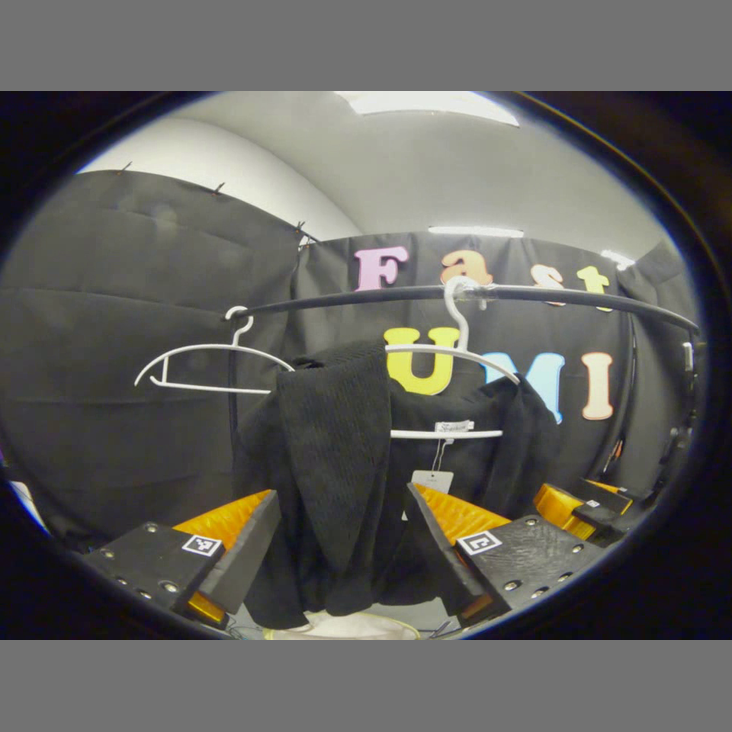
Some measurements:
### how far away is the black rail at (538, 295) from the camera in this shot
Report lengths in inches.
8.7

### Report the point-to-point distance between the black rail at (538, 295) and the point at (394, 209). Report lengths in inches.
111.6

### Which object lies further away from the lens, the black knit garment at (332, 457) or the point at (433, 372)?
point at (433, 372)

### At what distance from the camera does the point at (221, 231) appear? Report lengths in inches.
34.5

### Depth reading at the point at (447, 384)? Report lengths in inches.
38.1

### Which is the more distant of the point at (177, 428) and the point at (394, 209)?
point at (394, 209)

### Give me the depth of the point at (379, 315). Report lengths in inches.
46.1

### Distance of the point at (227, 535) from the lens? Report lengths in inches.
2.9

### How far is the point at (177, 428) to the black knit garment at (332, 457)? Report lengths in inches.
37.8

